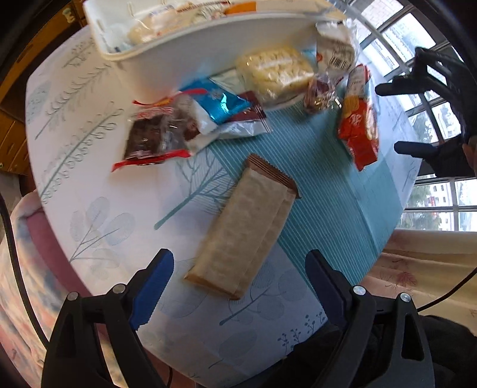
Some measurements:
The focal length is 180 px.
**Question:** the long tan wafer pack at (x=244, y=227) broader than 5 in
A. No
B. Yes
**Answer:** A

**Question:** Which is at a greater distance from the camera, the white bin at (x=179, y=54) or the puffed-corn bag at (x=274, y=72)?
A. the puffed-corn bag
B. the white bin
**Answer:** A

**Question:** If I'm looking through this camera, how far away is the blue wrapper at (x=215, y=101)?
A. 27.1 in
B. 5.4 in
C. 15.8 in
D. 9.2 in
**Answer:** B

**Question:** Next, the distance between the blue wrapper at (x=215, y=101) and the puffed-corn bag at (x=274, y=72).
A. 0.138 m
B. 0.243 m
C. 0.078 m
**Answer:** C

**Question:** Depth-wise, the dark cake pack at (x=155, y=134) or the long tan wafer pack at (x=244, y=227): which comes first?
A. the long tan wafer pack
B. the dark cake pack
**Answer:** B

